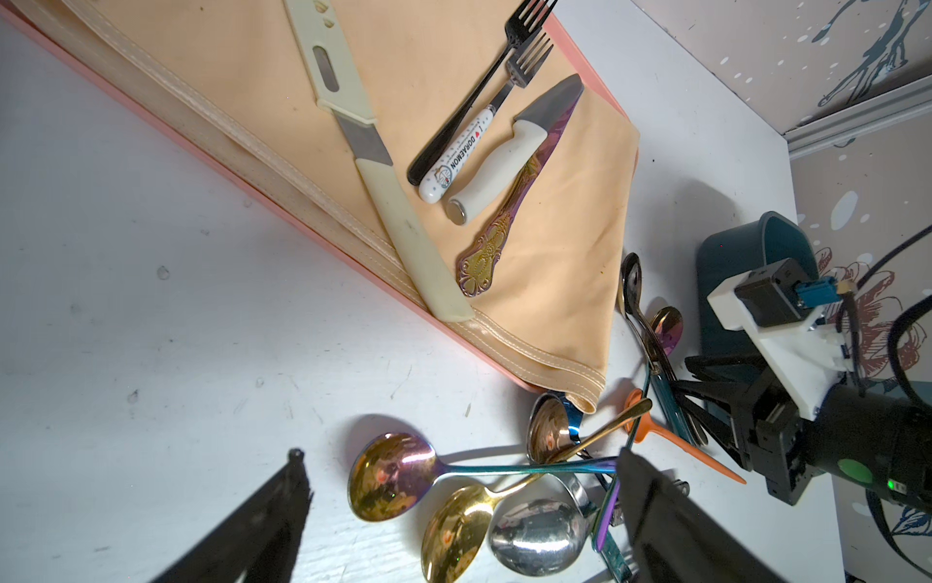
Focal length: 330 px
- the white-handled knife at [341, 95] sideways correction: left: 6.8 cm
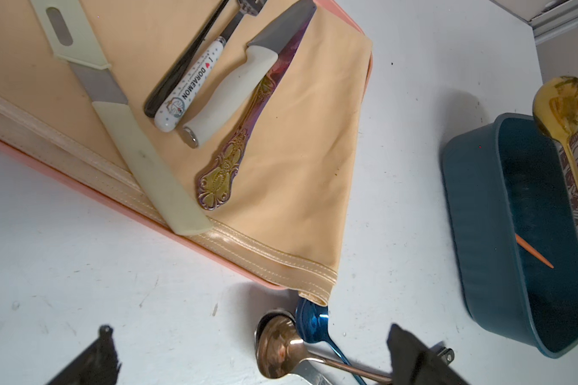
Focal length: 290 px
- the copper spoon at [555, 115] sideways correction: right: 32.5 cm
